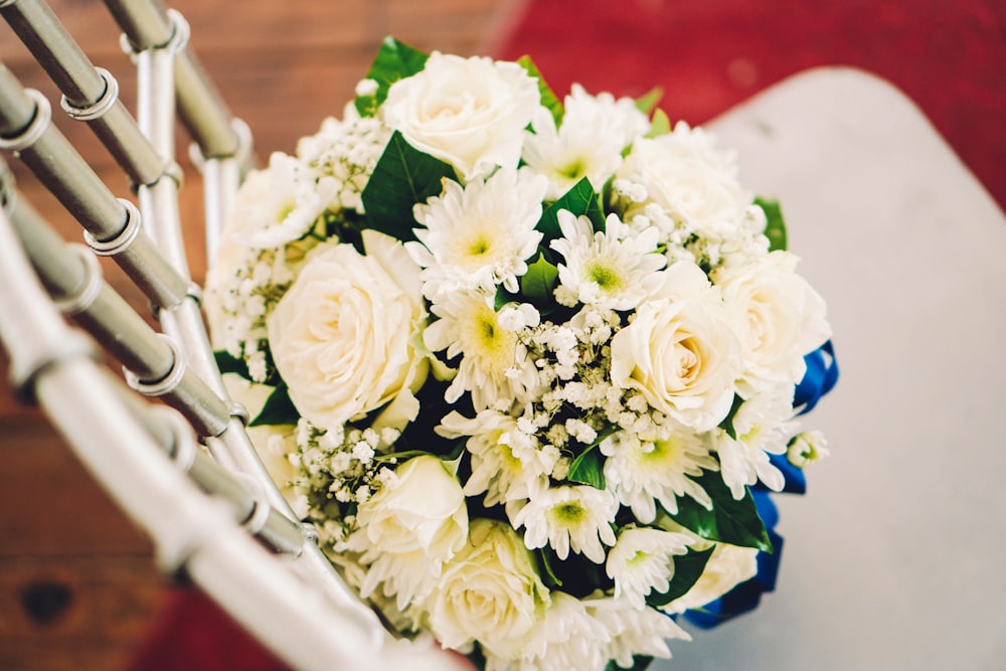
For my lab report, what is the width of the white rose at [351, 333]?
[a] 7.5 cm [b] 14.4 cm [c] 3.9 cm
[a] 7.5 cm
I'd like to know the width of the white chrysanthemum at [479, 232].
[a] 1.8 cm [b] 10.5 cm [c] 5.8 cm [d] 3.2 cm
[c] 5.8 cm
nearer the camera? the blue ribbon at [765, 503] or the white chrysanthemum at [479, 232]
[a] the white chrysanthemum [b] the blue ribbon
[a] the white chrysanthemum
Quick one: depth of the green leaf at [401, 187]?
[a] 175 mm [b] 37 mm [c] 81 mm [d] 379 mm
[d] 379 mm
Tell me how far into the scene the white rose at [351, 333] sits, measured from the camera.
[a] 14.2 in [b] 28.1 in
[a] 14.2 in
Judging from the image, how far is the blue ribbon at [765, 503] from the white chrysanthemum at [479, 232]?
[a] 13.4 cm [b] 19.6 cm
[b] 19.6 cm
